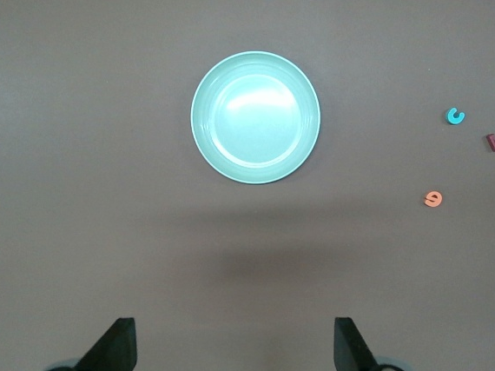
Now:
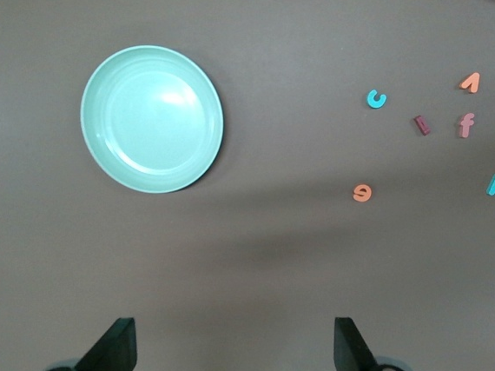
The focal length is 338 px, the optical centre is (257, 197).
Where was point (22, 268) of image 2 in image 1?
[108, 243]
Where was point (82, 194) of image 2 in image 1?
[175, 179]
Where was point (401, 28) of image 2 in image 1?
[484, 55]
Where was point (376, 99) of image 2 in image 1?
[455, 116]
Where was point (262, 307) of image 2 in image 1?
[329, 297]
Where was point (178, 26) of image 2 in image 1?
[286, 37]
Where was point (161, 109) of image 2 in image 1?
[261, 108]
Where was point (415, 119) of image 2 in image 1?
[488, 136]
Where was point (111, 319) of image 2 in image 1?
[185, 298]
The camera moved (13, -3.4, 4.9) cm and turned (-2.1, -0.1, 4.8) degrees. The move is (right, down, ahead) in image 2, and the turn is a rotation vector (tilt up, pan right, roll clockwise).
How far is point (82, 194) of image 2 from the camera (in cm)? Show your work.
Same point in image 1: (175, 179)
Lens distortion: small
With the camera's turn undone = (175, 179) rotated by (2.1, 0.1, -4.8) degrees = (174, 173)
Parallax in x = 174 − 82 = 92 px
Pixels from centre = 174 − 257 = -83 px
Depth = (focal length × move right − pixels from centre × move ahead) ÷ parallax = (338 × 13 − (-83) × 4.9) ÷ 92 = (4394 − (-406.7)) ÷ 92 = 4800.7 ÷ 92 = 52.2 cm
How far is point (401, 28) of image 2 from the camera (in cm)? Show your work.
Same point in image 1: (484, 55)
Lens distortion: small
With the camera's turn undone = (484, 55) rotated by (2.1, 0.1, -4.8) degrees = (475, 21)
Parallax in x = 475 − 401 = 74 px
Pixels from centre = 475 − 257 = 218 px
Depth = (focal length × move right − pixels from centre × move ahead) ÷ parallax = (338 × 13 − 218 × 4.9) ÷ 74 = (4394 − 1068.2) ÷ 74 = 3325.8 ÷ 74 = 44.9 cm
